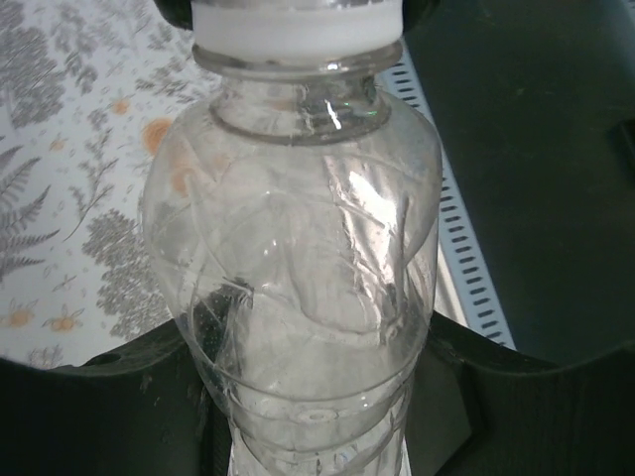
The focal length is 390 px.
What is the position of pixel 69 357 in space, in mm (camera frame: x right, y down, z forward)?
(-200, 98, 316)

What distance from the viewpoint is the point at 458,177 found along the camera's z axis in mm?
416

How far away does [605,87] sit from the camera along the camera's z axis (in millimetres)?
480

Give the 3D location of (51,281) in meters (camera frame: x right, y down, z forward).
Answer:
(-0.224, 0.036, 0.328)

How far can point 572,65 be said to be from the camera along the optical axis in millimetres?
480

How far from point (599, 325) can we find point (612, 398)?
45.9 cm

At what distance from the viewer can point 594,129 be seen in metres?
0.46

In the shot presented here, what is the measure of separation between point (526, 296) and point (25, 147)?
19.82 inches

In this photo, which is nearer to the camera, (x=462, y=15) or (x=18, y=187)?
(x=18, y=187)

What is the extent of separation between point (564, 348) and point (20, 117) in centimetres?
57.1

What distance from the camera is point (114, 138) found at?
36.6 centimetres

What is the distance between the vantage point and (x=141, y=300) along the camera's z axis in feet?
1.10

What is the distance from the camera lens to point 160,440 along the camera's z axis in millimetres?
70

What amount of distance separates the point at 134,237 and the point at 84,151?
97 millimetres

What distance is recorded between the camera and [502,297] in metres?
0.39

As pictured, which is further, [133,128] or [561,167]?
[561,167]

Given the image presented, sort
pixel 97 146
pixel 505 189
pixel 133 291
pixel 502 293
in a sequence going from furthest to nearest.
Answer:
pixel 505 189
pixel 502 293
pixel 97 146
pixel 133 291

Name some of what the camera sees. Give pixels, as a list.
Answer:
- white cap (299, 30)
- clear unlabelled bottle (299, 269)
